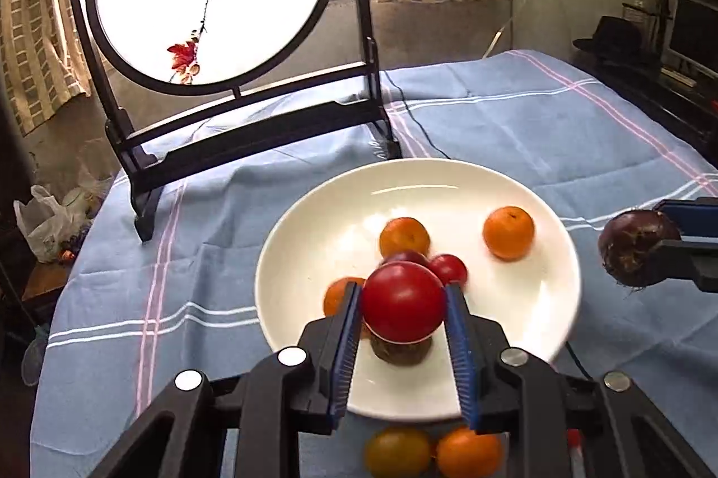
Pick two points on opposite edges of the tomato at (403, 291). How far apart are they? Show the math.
Actual size ≈ 2.9 cm
Edges: (403, 261), (403, 344)
Size in pixels = 344 − 261 = 83 px
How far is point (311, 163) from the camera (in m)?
0.432
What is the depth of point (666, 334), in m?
0.209
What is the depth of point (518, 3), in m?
1.021
